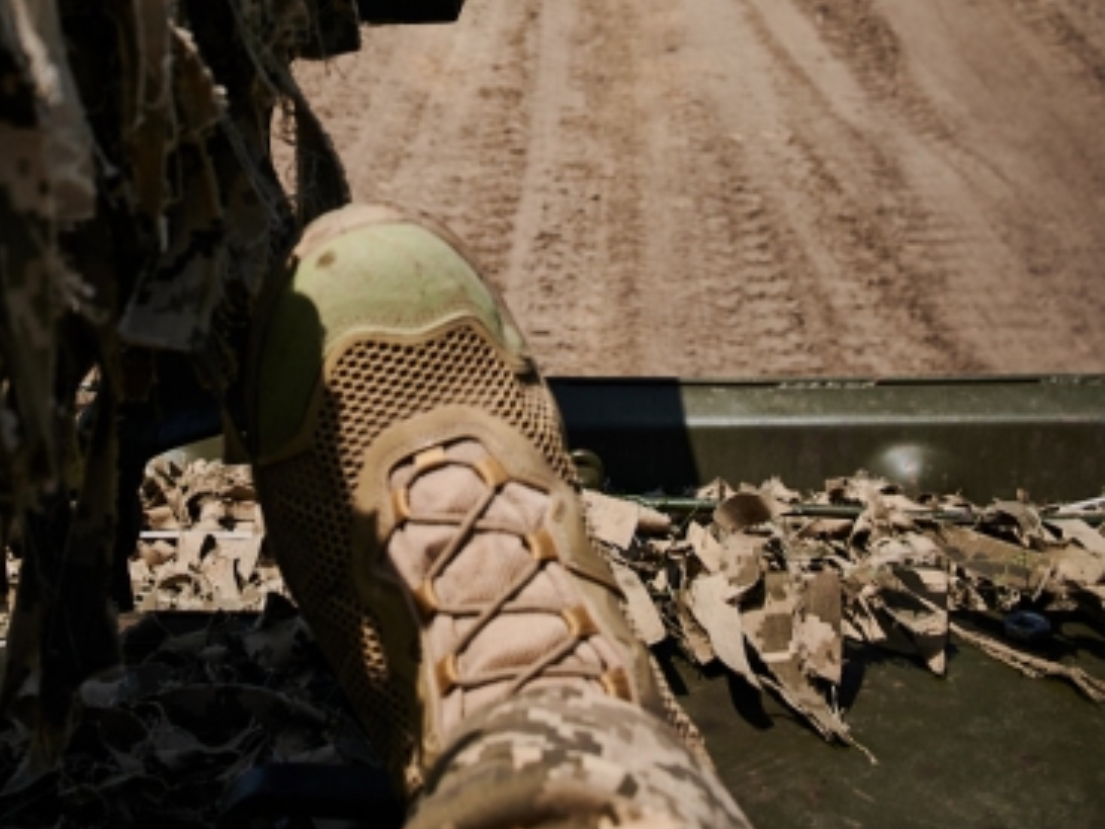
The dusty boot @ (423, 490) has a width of 124 millimeters.
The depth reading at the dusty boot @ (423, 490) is 1195 millimeters.
